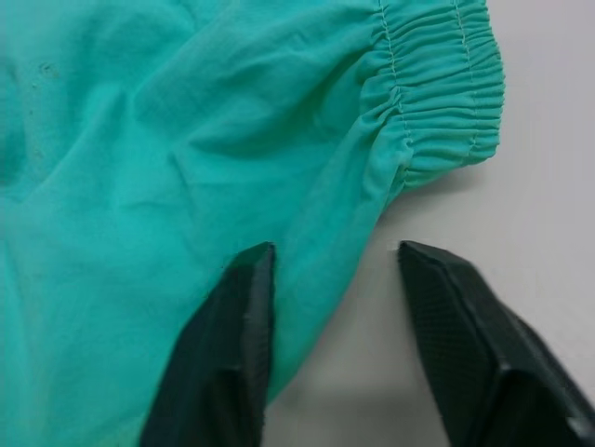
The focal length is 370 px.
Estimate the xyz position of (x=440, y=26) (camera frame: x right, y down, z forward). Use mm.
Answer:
(35, -48, 88)

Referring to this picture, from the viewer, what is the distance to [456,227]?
0.336ft

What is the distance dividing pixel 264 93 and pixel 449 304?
0.071 m

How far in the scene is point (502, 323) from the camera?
6.3cm

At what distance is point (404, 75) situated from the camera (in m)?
0.090

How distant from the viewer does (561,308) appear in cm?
8.9

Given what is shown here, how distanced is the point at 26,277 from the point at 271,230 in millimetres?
71

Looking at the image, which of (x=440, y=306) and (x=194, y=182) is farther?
(x=194, y=182)

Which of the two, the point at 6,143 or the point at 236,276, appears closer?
the point at 236,276

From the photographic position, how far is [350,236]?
0.273ft

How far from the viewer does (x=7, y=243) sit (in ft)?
0.351

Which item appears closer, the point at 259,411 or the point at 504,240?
the point at 259,411

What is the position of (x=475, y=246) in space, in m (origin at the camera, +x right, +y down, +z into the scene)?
(0.049, 0.006, 0.100)

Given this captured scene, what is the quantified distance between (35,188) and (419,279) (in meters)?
0.117

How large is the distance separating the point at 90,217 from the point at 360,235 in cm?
7.9

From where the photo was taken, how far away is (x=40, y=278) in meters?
0.101

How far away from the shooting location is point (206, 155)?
0.109 m

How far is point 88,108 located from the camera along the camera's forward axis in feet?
0.400

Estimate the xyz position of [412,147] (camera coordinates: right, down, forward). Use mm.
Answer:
(27, -18, 86)

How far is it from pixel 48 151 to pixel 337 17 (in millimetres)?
100
